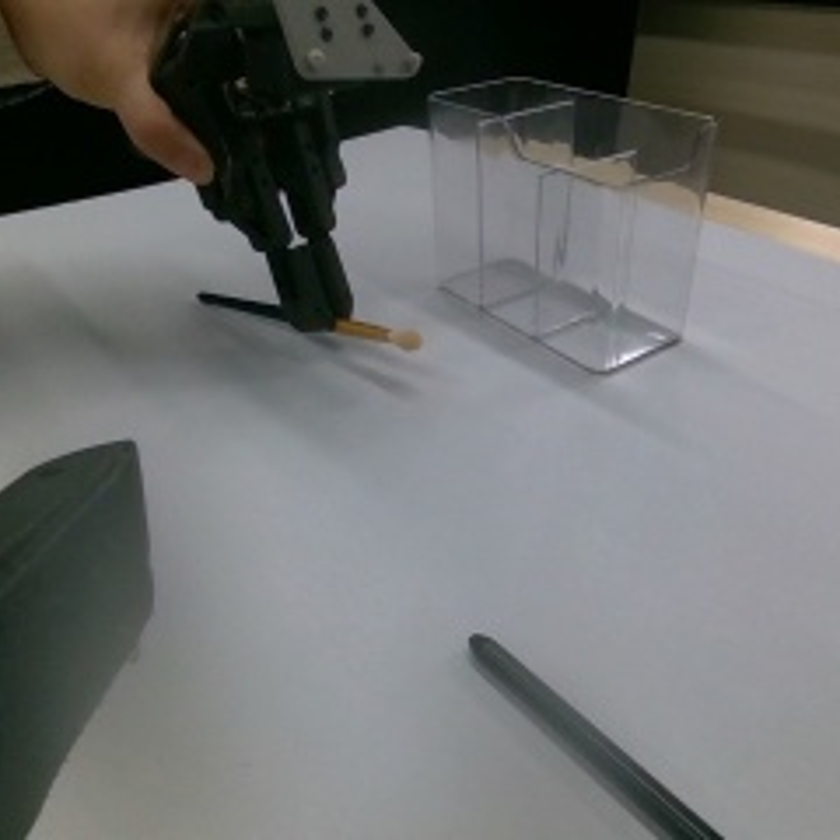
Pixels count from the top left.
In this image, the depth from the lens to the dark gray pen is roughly 17.8 cm.
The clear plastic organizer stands 9.6 cm high.
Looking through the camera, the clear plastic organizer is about 31.1 cm away.
